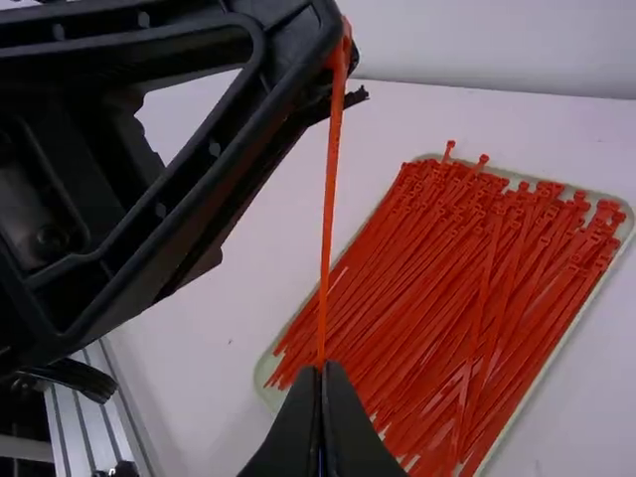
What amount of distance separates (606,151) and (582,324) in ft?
0.635

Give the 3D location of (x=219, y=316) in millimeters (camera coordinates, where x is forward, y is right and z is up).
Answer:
(584, -150, -110)

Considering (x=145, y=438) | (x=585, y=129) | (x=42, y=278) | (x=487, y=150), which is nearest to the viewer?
(x=42, y=278)

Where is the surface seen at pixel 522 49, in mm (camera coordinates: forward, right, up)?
(477, 251, 240)

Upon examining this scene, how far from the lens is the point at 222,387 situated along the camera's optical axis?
1.667 ft

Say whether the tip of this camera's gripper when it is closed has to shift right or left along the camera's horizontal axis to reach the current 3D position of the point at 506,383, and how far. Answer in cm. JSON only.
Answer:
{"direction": "right", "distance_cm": 16.0}

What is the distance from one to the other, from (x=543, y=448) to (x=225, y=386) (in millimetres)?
363

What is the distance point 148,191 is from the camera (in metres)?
0.069

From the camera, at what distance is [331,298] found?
477 millimetres

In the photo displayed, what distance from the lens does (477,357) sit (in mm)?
356

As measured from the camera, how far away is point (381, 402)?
0.382 meters

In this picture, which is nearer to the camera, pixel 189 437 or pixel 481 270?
pixel 481 270

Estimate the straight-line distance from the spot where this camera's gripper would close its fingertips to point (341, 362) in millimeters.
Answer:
345

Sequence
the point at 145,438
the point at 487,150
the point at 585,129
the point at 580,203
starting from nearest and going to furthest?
the point at 580,203 < the point at 585,129 < the point at 487,150 < the point at 145,438

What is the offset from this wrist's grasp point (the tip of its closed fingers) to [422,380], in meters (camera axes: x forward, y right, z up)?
(0.275, 0.098, -0.096)

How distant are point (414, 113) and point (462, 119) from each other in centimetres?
8.2

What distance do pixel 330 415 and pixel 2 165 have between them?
0.076 meters

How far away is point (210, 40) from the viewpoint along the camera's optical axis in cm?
6.8

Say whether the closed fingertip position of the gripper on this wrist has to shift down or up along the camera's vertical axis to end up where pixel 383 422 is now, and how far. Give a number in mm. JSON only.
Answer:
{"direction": "down", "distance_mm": 138}

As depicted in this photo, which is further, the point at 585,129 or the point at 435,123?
the point at 435,123

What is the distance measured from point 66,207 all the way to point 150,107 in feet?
2.375

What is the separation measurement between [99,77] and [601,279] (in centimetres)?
38.7

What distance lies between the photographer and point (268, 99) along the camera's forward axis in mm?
66

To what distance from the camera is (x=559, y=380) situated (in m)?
0.320

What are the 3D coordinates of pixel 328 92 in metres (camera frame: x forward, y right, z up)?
(0.073, 0.002, 0.028)

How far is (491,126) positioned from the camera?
0.498 meters

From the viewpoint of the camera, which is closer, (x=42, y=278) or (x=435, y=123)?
(x=42, y=278)
